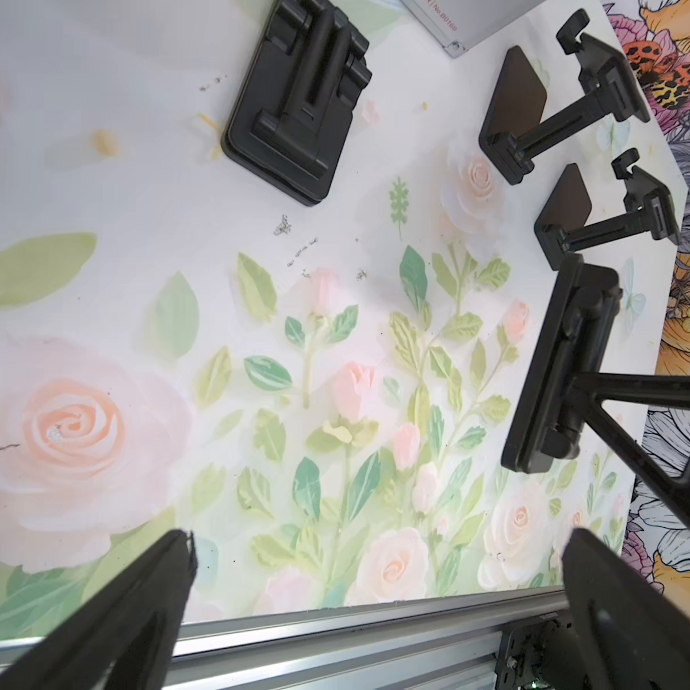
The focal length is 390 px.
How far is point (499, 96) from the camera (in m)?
0.386
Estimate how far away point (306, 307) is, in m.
0.278
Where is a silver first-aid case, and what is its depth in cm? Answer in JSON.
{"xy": [460, 22], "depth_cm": 31.4}
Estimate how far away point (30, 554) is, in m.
0.194
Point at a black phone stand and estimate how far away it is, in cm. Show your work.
Position in the image: (307, 77)
Edges: (246, 75), (351, 116)
Size in pixels = √((351 − 246)² + (116 − 75)²) = 113 px
True size ≈ 7.0 cm
Distance = focal length × true size ÷ size in pixels = 390 × 7.0 ÷ 113 = 24.2 cm
